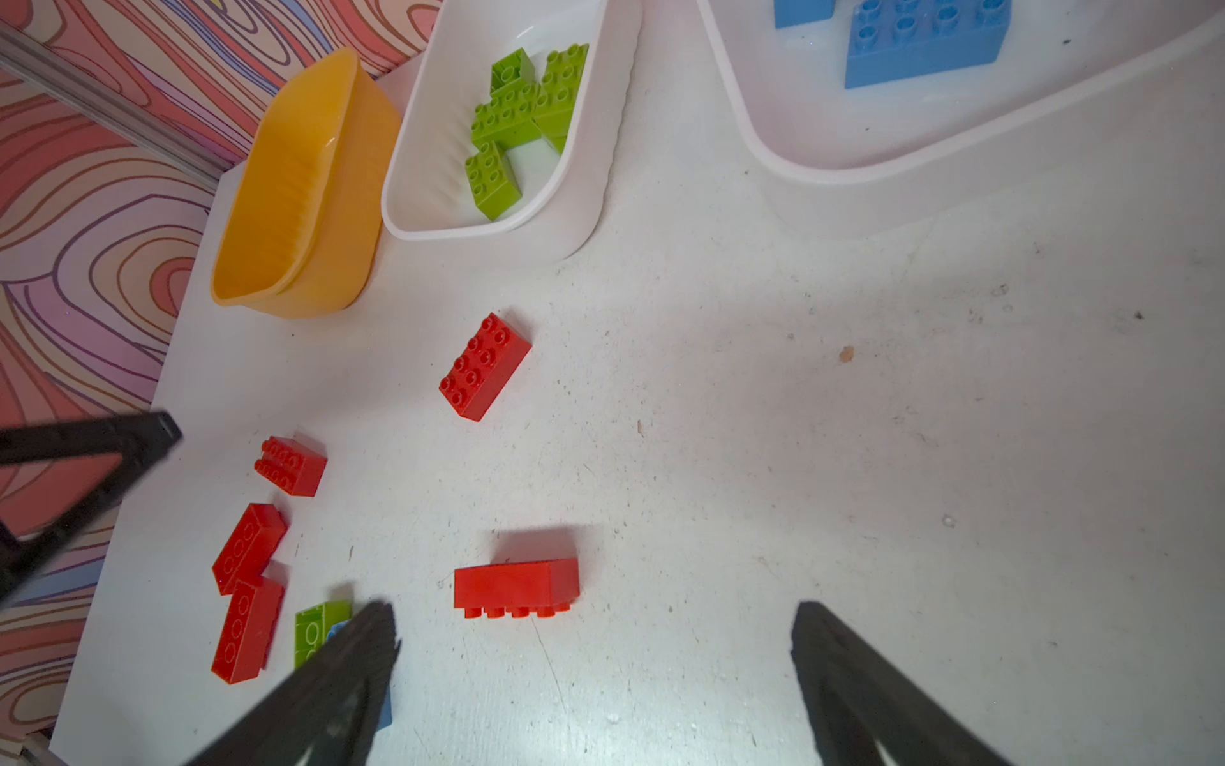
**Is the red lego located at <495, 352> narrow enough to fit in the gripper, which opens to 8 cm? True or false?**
True

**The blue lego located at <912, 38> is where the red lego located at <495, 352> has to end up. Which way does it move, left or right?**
right

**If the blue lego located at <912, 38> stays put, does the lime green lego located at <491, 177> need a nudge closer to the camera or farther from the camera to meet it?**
closer

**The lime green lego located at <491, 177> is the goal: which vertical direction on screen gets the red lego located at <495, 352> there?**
up

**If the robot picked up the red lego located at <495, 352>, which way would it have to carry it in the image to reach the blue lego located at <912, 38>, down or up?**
up

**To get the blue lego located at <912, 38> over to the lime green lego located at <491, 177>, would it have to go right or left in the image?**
left

